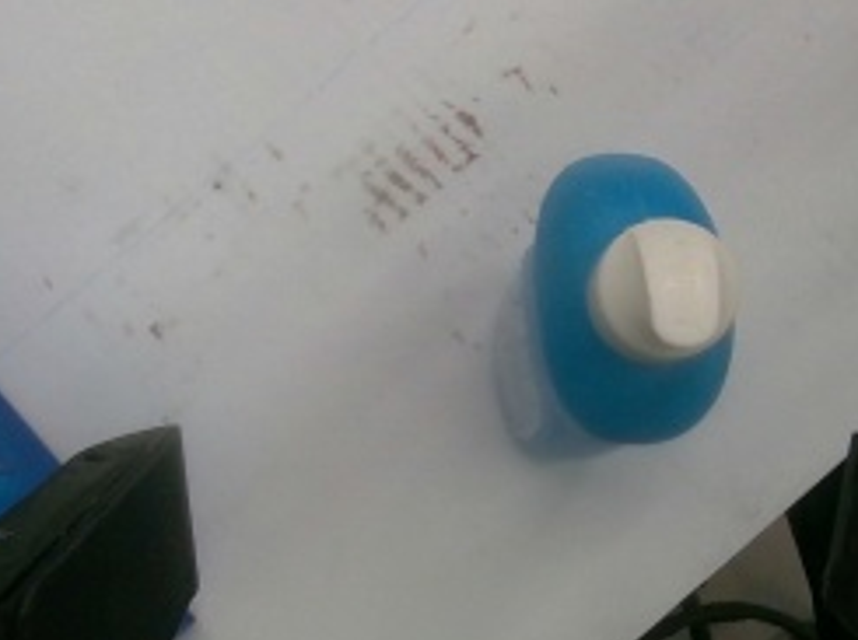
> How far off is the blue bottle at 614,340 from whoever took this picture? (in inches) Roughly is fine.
It's about 7 in away.
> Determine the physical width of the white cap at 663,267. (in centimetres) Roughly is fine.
Just about 3 cm.
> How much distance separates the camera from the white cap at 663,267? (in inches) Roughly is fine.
Approximately 7 in.
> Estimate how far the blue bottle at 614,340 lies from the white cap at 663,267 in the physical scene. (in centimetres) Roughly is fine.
Best guess: 2 cm.
